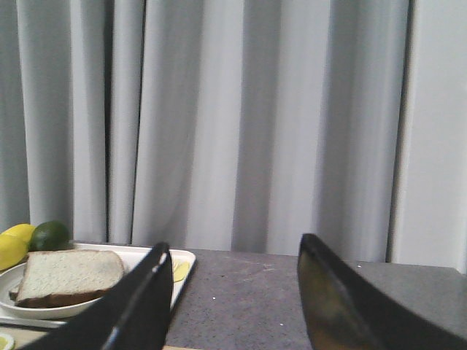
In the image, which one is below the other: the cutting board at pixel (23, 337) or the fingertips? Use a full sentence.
In the image, the cutting board at pixel (23, 337) is below the fingertips.

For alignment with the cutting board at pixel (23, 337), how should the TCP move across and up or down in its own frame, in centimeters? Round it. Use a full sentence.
The sideways and vertical offset from the gripper's axis to the cutting board at pixel (23, 337) is 26 cm left and 28 cm down.

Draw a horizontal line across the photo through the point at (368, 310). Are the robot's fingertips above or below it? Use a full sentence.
The robot's fingertips appear above the point at (368, 310) in the photo.

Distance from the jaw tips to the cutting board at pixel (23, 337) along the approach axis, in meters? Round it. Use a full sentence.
The forward distance from the fingertips along the tool axis to the cutting board at pixel (23, 337) is 0.24 m.

